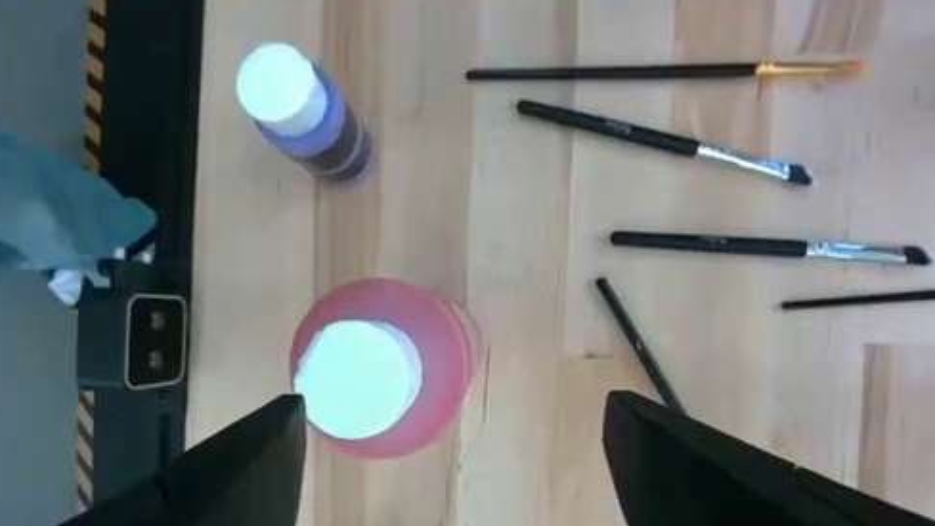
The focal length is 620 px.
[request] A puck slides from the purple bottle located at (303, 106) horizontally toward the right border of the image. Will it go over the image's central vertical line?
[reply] yes
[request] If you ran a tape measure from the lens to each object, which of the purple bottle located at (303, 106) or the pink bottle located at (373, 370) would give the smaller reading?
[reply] the pink bottle
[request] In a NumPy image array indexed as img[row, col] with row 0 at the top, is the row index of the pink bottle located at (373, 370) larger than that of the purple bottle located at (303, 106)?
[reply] yes
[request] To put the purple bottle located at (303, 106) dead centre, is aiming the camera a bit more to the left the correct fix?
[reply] yes
